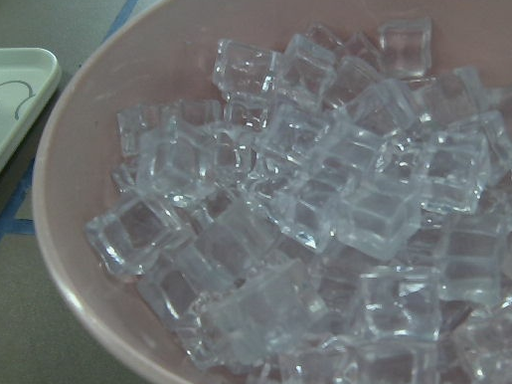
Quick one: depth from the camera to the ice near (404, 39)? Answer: 0.220 meters
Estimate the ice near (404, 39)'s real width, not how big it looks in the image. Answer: 0.023 meters
